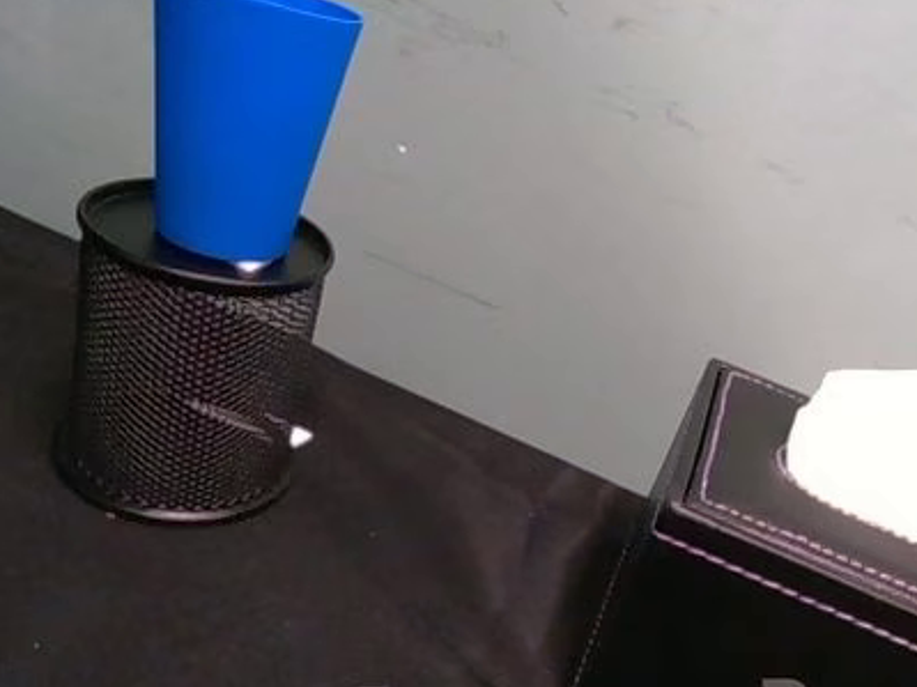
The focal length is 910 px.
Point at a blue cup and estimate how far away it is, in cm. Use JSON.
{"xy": [251, 58], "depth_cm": 25.7}
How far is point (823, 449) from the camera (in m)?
0.29
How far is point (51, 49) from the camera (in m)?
0.77
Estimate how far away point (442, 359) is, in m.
0.75
